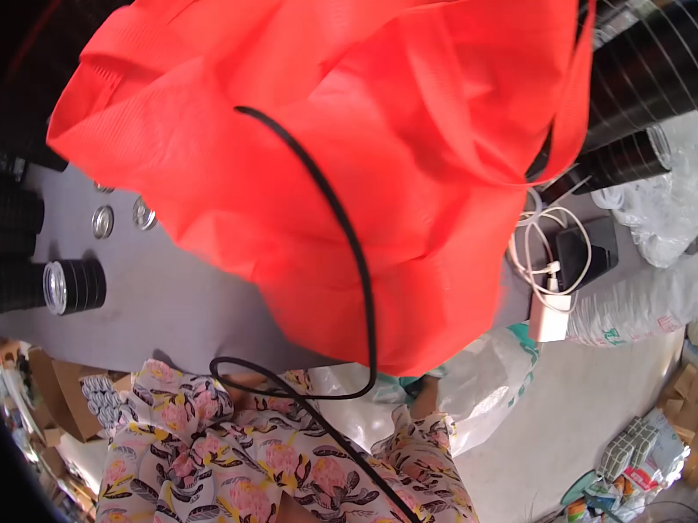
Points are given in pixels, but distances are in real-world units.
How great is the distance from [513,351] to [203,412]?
1.839 feet

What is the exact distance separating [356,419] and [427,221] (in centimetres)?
47.6

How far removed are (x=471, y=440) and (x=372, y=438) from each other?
0.700ft

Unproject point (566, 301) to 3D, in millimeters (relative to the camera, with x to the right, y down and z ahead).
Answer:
(248, 48, 231)

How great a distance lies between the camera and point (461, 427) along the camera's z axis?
1.315 ft

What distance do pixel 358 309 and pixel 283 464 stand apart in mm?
189

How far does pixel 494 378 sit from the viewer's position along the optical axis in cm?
39.3

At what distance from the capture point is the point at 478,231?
157mm

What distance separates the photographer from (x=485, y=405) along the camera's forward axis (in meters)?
0.370

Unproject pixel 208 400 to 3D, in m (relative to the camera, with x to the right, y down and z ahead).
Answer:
(-0.161, 0.153, 0.240)

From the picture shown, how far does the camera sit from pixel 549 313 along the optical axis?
9.08 inches

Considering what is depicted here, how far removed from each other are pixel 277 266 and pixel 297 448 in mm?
210

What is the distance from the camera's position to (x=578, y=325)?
0.720m

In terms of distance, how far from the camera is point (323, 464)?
0.200 metres

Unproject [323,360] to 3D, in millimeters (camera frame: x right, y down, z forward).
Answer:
(-27, 98, 255)

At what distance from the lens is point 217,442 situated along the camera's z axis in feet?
0.638

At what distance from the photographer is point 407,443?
1.057ft
